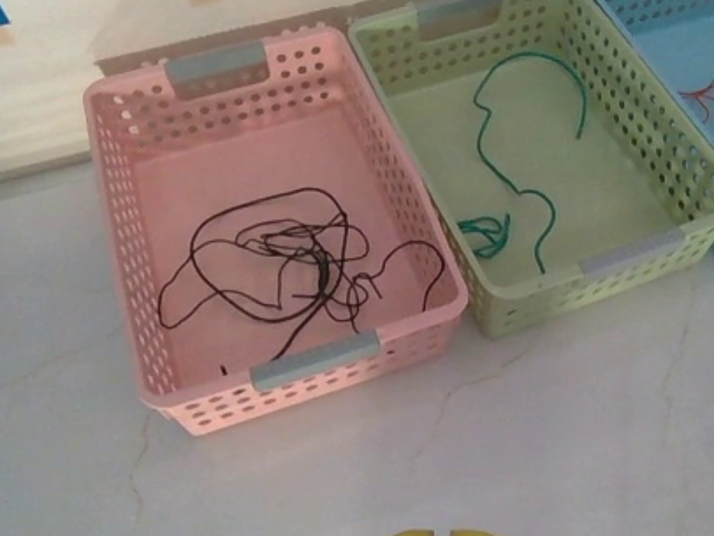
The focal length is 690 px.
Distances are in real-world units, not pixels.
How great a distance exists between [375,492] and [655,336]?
9.36 inches

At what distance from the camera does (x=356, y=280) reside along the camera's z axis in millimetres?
537

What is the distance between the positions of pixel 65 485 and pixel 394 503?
0.220 m

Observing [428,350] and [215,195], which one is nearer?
[428,350]

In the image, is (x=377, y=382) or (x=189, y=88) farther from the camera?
(x=189, y=88)

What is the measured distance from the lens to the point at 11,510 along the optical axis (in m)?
0.468

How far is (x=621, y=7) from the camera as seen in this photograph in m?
0.643

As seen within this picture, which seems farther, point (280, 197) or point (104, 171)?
point (280, 197)

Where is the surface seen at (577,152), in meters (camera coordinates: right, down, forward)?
(0.194, -0.102, 0.599)

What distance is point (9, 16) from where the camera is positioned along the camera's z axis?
1.776 ft

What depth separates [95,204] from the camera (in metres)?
0.609

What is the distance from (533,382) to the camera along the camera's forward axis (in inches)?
19.14

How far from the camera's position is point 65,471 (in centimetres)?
48.0

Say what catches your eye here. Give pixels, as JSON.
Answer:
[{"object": "green wire", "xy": [482, 143]}]

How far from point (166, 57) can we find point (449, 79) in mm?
250

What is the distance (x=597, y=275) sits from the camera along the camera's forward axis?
0.443 metres

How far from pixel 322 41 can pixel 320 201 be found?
132mm

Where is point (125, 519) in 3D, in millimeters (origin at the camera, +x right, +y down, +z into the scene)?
(-150, 164, 458)
